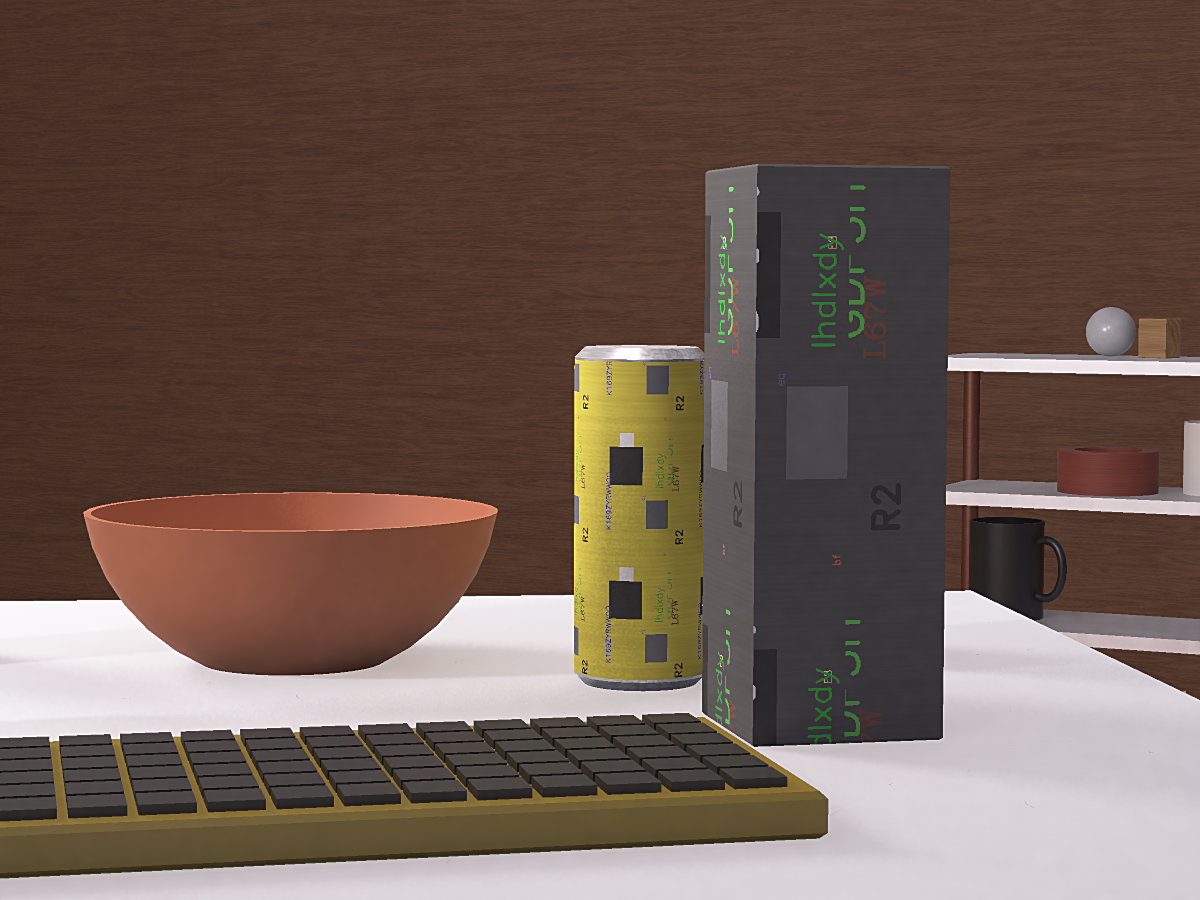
**Determine whether the bowl at column 290, row 575 is positioned farther from the camera than the keyboard at column 388, row 793. True or false?**
True.

**From where this photo was taken, how far away is the surface at column 943, row 375? Tell me briefly.**
The distance between the lens and the surface at column 943, row 375 is 895 mm.

**distance camera the surface at column 901, row 339
Tell me briefly.**
The camera is separated from the surface at column 901, row 339 by 891 mm.

**If you measured straight from the box at column 825, row 452 to the bowl at column 290, row 575 with a ruler, what would you get? Tell me briefly.**
The box at column 825, row 452 and the bowl at column 290, row 575 are 230 mm apart.

**Looking at this photo, what's the depth of the can at column 638, row 516? Tell me briefly.**
In this image, the depth of the can at column 638, row 516 is roughly 997 mm.

